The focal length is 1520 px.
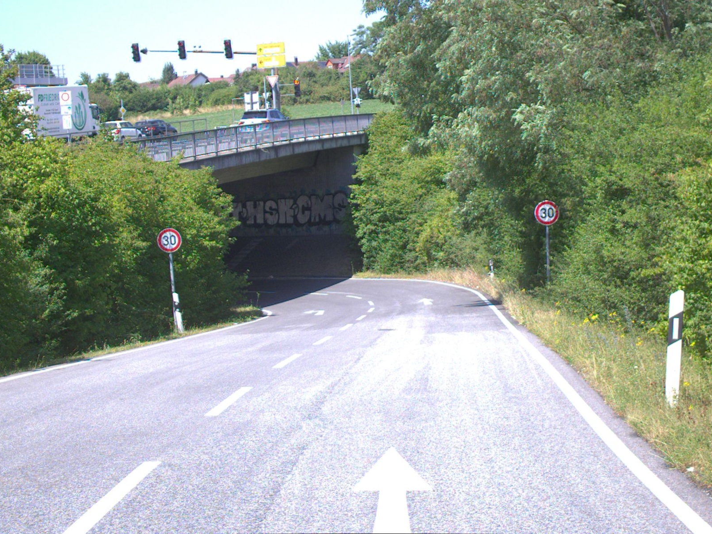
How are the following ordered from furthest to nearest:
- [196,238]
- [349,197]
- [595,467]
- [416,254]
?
1. [349,197]
2. [416,254]
3. [196,238]
4. [595,467]

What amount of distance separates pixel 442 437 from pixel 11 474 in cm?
351

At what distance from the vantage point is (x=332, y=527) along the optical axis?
8339 mm

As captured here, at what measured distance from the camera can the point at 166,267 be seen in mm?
38687

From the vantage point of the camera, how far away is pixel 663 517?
27.9 ft

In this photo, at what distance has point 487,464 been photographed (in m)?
10.6

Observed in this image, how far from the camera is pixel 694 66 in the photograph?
85.6 feet

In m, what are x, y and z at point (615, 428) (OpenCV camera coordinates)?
(2.12, 1.31, 12.44)

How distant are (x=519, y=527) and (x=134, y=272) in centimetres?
2754

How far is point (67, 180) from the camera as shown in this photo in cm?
2982

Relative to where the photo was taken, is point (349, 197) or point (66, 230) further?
point (349, 197)

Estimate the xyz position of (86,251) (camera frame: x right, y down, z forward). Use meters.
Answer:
(-5.49, -0.32, 31.15)

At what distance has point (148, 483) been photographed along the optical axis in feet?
32.7

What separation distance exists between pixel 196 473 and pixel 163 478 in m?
0.22

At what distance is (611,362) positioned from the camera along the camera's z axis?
655 inches

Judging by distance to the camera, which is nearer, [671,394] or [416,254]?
[671,394]

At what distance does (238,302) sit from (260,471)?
38353mm

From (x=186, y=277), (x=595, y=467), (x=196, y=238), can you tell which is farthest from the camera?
(x=186, y=277)

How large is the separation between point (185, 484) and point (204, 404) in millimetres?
5428

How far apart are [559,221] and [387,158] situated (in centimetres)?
3594

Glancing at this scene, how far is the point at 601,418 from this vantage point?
13.2 meters

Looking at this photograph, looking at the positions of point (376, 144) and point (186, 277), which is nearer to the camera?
point (186, 277)

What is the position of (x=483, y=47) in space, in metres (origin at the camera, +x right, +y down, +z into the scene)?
(2.49, -4.24, 29.62)
